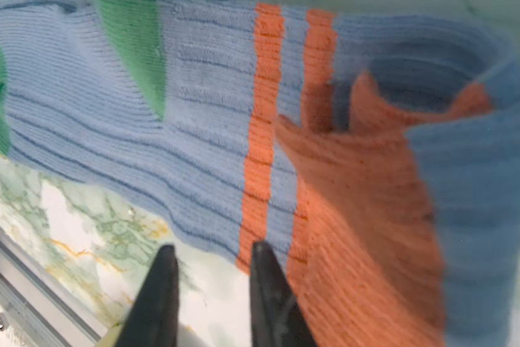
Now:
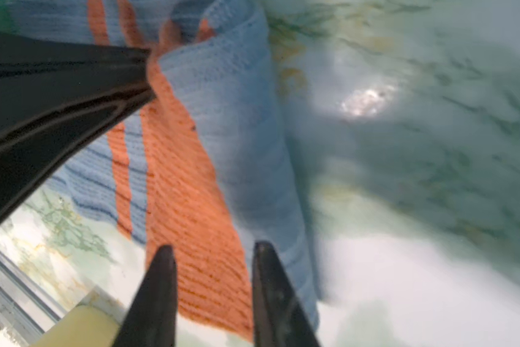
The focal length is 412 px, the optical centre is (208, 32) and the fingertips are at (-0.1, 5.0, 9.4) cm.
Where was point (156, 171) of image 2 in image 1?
[320, 229]
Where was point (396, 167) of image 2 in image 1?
out of view
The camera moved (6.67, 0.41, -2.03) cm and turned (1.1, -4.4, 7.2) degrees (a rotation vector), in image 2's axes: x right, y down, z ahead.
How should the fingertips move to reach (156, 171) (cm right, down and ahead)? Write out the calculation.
Match in image 1: (320, 229)
Lens distortion: small
With the camera's turn undone = (320, 229) rotated by (-1.1, 4.4, -7.2) degrees = (381, 226)
Disparity in x = 381 - 156 = 225 px
Pixels from centre = 381 - 208 = 173 px
Depth = (focal length * move right - pixels from centre * move ahead) / disparity = (412 * 6.67 - 173 * (-2.03)) / 225 = (2748.04 - (-351.19)) / 225 = 3099.23 / 225 = 13.8 cm
Right of the camera ~ -1.8 cm
Down from the camera ~ 4.4 cm
From the fingertips = (right, down, depth) - fingertips = (-1.8, 4.4, 13.8) - (-0.1, 5.0, 9.4) = (-1.7, -0.6, 4.4) cm
Is that point where the fingertips would close? no
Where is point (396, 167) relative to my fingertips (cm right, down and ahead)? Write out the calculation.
Match in image 1: out of view, so can't triangulate
Depth ~ 10.0 cm
Right of the camera ~ 4.5 cm
Down from the camera ~ 3.1 cm
From the fingertips = (right, down, depth) - fingertips = (4.5, 3.1, 10.0) - (-0.1, 5.0, 9.4) = (4.6, -1.9, 0.6) cm
Is that point where the fingertips would close? maybe
